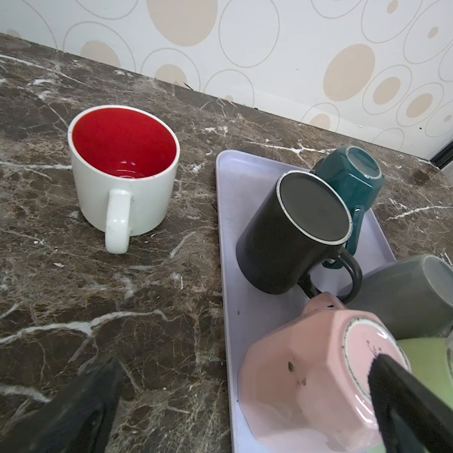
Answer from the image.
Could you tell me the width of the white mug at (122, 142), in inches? 3 in
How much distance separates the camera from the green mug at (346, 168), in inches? 10 in or so.
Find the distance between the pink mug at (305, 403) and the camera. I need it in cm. The depth is 14 cm.
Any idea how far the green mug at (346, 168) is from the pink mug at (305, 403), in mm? Best guess: 203 mm.
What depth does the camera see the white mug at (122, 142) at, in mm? 248 mm from the camera.
